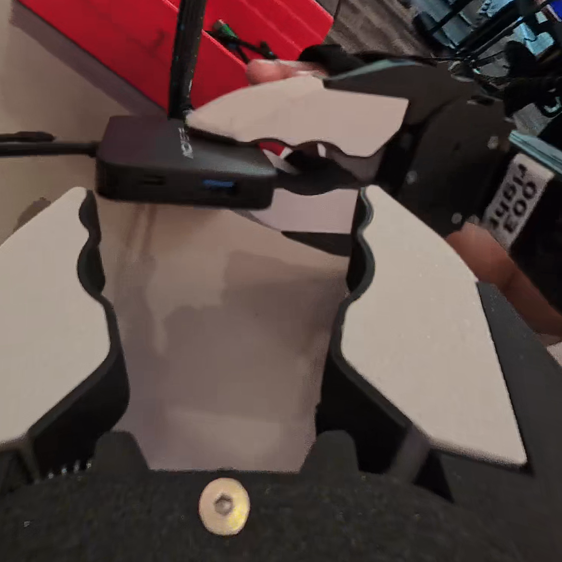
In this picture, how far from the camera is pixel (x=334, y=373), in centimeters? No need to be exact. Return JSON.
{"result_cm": 8}
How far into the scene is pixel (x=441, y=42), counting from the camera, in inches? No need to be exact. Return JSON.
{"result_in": 130}
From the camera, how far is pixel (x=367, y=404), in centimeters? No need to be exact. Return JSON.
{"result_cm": 7}
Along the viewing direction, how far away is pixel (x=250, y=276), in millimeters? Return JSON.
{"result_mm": 388}
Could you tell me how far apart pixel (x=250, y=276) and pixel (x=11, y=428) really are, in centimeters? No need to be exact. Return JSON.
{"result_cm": 33}
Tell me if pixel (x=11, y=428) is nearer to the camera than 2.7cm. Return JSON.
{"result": false}
